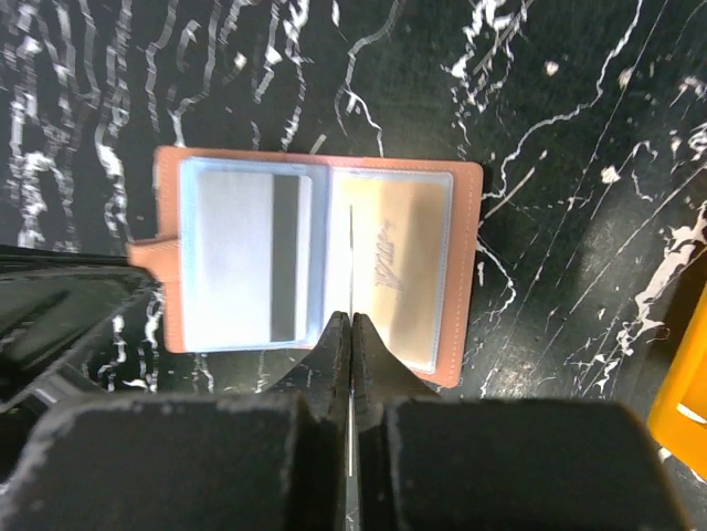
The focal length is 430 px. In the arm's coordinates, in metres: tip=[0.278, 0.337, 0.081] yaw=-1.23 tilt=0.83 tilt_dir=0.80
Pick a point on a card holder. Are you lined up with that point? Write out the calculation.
Card holder: pixel (373, 240)
Where the gripper would land if lowered straight down: (409, 294)
Offset right in the picture ≈ -0.017 m
Offset up in the picture ≈ 0.024 m
Picture right, in the arm's axes = (cos(yaw), sin(yaw)) = (cos(-1.23), sin(-1.23)) = (0.334, -0.942)
Picture up, in the arm's axes = (-sin(yaw), cos(yaw)) = (0.942, 0.334)
Move = offset right · picture right + offset up · picture up = -0.017 · (0.334, -0.942) + 0.024 · (0.942, 0.334) = (0.017, 0.024) m
Goal = tip + move = (0.278, 0.337) + (0.017, 0.024) = (0.295, 0.361) m
Length of the move = √(0.017² + 0.024²) = 0.029 m
Lined up (within 0.02 m)? 0.029 ≥ 0.02, so no
